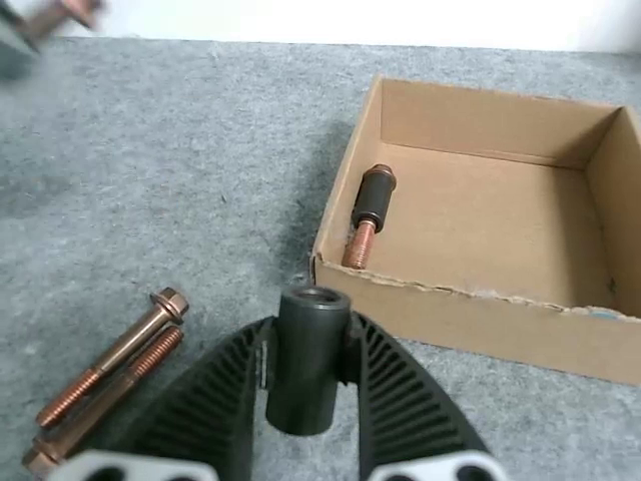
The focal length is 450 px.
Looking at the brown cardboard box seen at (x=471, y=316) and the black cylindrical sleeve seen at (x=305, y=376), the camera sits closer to the black cylindrical sleeve.
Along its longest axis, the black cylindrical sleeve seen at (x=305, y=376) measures 37 millimetres.
